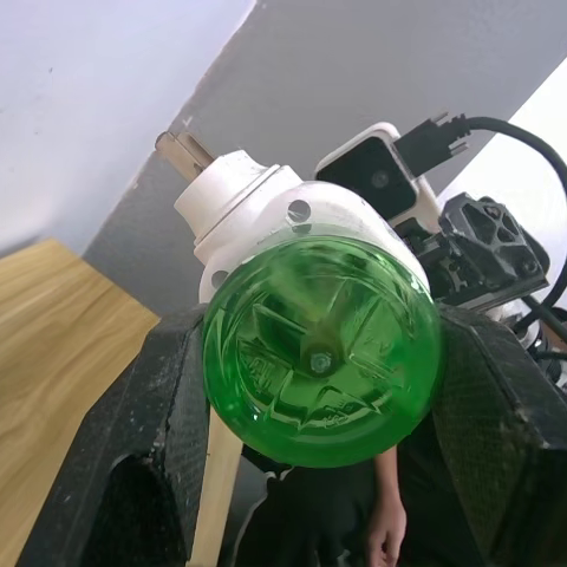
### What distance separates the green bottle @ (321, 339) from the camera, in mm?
The camera is 90 millimetres from the green bottle @ (321, 339).

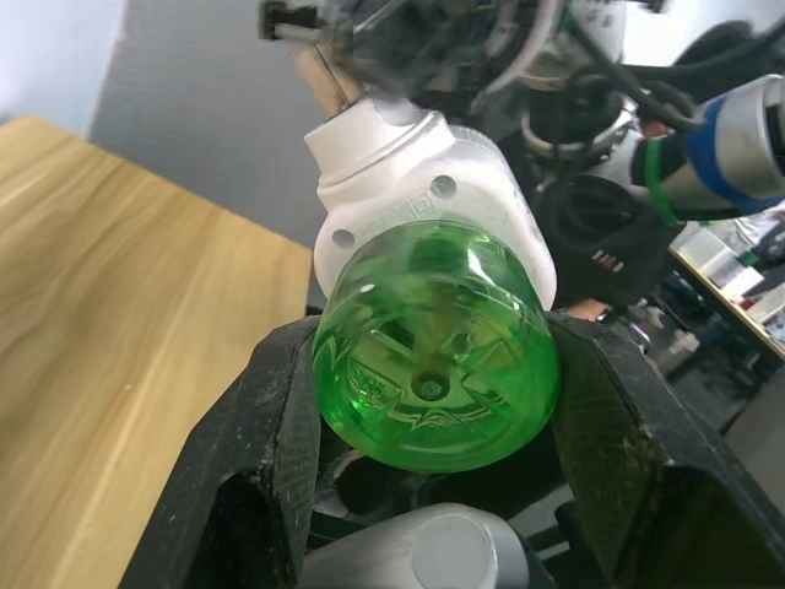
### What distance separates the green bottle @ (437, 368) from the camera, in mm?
The camera is 84 millimetres from the green bottle @ (437, 368).

